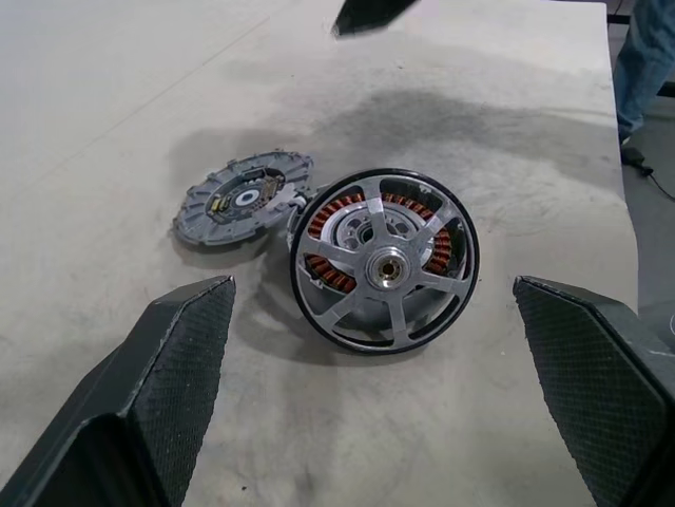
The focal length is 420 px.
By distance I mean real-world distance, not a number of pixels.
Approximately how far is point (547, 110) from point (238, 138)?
0.245 meters

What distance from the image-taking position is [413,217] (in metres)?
0.186

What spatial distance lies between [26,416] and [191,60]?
0.355 metres

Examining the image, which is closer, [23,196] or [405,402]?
[405,402]

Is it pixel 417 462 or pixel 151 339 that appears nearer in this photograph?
pixel 151 339

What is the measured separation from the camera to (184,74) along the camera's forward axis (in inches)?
15.42

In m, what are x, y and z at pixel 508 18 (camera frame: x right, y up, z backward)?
(0.194, 0.269, -0.464)

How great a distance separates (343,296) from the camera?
0.601 feet

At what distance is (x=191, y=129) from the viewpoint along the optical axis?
0.325m

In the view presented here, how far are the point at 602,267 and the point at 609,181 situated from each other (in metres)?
0.083

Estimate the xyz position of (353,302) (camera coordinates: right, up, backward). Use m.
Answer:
(0.007, -0.020, -0.180)

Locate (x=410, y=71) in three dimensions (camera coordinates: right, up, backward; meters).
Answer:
(0.067, 0.170, -0.380)

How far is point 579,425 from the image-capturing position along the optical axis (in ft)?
0.252

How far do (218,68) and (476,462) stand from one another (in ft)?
1.290

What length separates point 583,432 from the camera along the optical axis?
0.075m

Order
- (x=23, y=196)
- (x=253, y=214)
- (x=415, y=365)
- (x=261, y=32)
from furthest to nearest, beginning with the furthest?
(x=261, y=32) → (x=23, y=196) → (x=253, y=214) → (x=415, y=365)

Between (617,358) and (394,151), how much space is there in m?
0.248

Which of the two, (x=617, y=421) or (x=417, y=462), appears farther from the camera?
(x=417, y=462)

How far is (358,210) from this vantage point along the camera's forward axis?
19.3cm

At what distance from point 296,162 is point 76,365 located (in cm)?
16.1

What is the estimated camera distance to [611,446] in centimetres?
6.7

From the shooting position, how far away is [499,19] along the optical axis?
1.517ft

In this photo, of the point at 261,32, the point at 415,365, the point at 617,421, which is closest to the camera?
the point at 617,421
